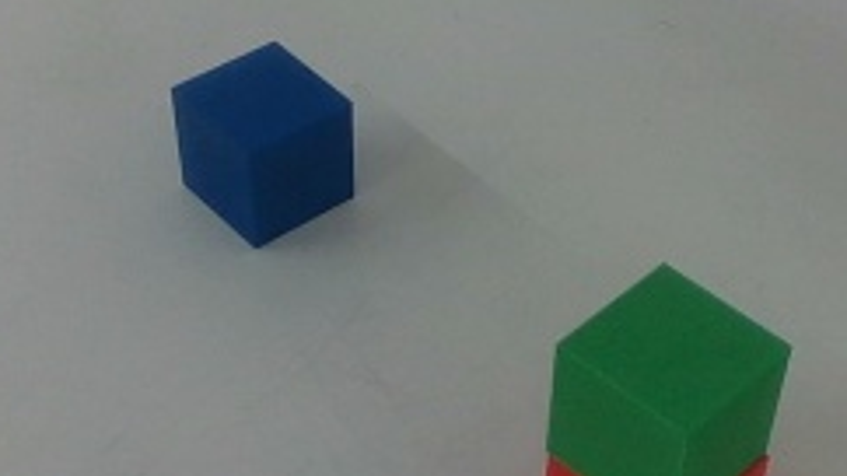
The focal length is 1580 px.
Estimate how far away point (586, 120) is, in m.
0.69
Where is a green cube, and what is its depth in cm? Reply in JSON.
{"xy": [673, 365], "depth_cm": 45.8}
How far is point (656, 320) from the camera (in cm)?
47.1
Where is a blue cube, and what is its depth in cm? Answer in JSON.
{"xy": [260, 117], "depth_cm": 59.9}
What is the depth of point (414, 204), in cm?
65.0
